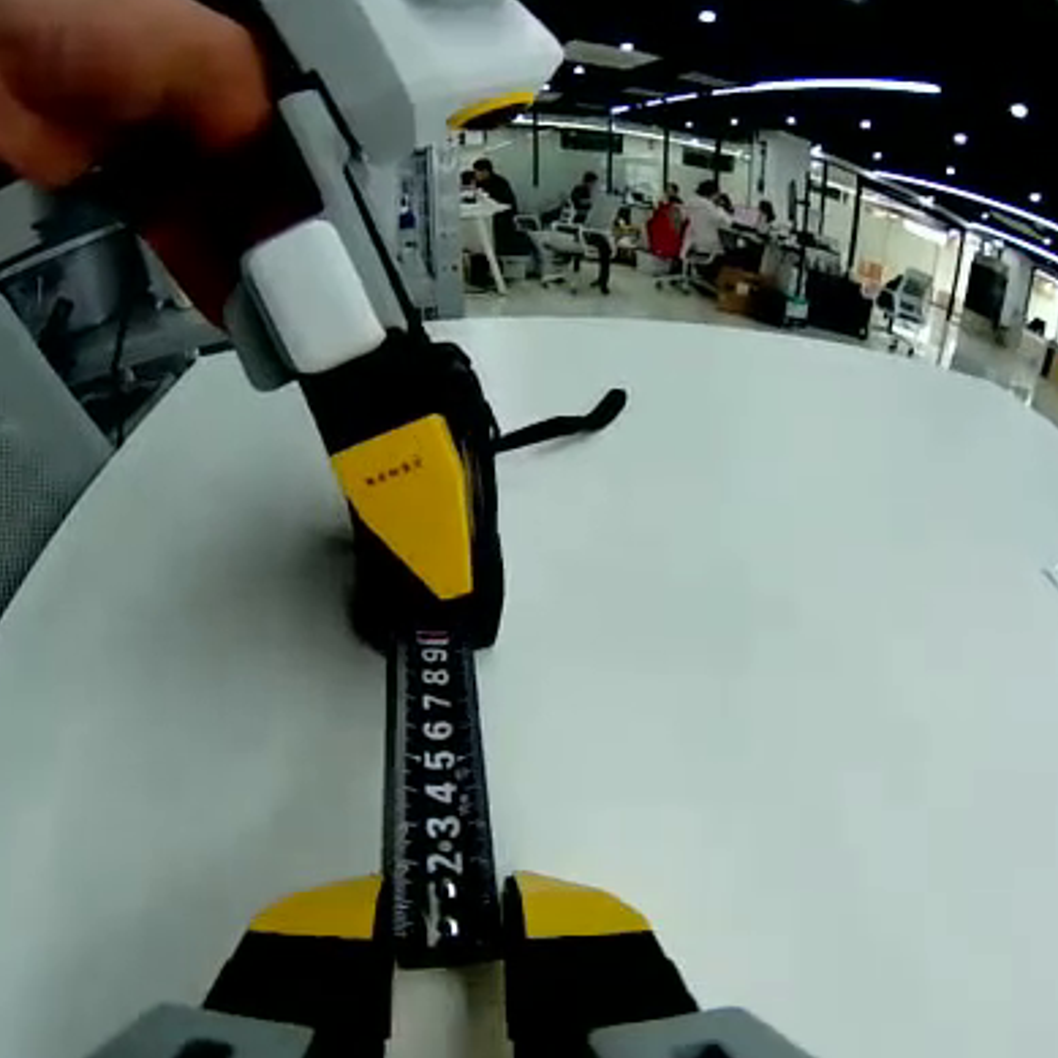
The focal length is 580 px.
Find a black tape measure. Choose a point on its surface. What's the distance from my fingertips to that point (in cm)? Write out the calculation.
Where the fingertips would meet: at (472, 870), depth ≈ 12.5 cm
Black tape measure: at (441, 885), depth ≈ 11.2 cm
Ahead = object depth - fingertip depth = 11.2 - 12.5 = -1.3 cm
Right of the fingertips ≈ -0.7 cm
Down from the fingertips ≈ -0.3 cm
Straight-line distance = sqrt(ahead^2 + right^2 + down^2) = sqrt((-1.3)^2 + (-0.7)^2 + (-0.3)^2) = 1.5 cm
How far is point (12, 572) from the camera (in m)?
0.25
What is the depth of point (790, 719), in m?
0.16
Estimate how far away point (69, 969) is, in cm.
10.4
